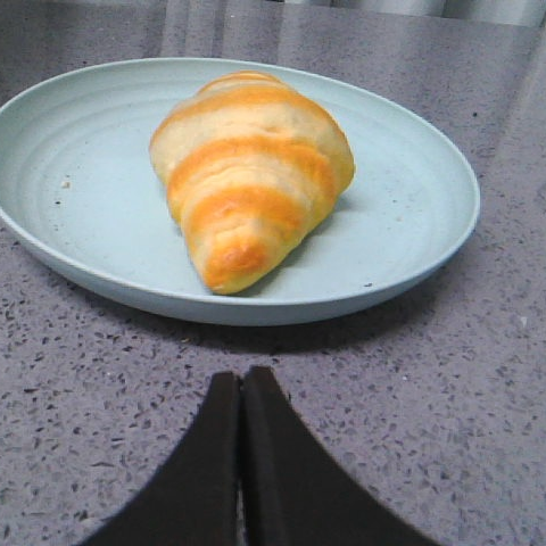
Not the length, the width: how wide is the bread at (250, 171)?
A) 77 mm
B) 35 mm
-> A) 77 mm
